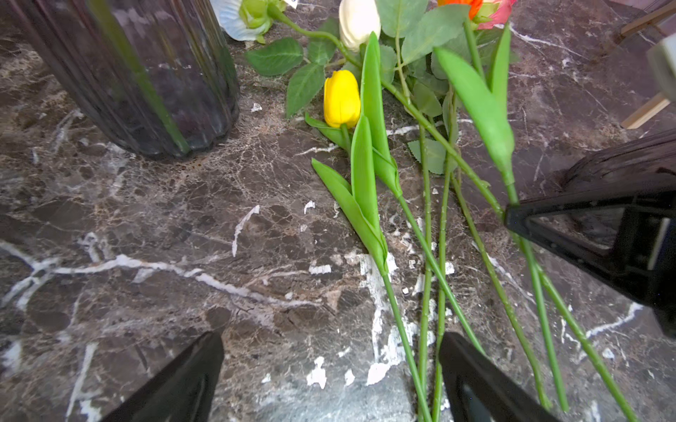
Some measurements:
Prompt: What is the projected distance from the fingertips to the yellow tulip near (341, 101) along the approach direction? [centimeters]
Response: 15.7

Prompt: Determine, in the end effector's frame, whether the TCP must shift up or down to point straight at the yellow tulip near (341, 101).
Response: up

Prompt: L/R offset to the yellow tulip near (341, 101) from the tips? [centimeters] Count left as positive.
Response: -1.0

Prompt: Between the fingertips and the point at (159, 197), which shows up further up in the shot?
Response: the point at (159, 197)

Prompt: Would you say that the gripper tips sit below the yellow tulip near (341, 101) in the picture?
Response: yes

